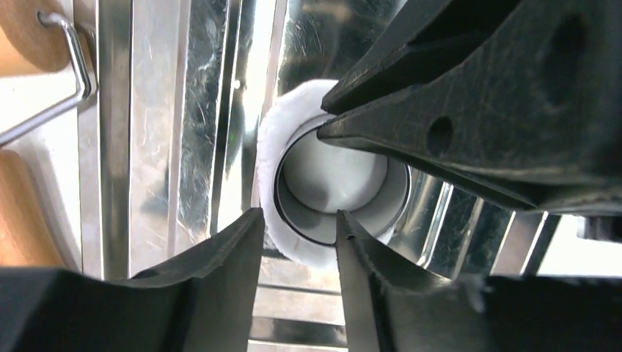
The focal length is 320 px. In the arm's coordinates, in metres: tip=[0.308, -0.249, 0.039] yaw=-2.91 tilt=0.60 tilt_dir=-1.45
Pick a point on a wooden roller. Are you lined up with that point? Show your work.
Wooden roller: pixel (26, 245)
Spot straight below the gripper: (297, 207)
Offset right in the picture ≈ -0.135 m
Offset up in the picture ≈ -0.016 m
Picture right, in the arm's axes = (cos(yaw), sin(yaw)) = (cos(-2.91), sin(-2.91)) = (-0.973, -0.230)
Picture up, in the arm's axes = (-sin(yaw), cos(yaw)) = (0.230, -0.973)
Move = offset right × picture right + offset up × picture up = -0.135 × (-0.973, -0.230) + (-0.016) × (0.230, -0.973) = (0.128, 0.047) m
Goal = tip + move = (0.308, -0.249) + (0.128, 0.047) = (0.436, -0.202) m
Length of the move = √(0.128² + 0.047²) = 0.136 m
Lined up (within 0.02 m)? 0.136 ≥ 0.02, so no
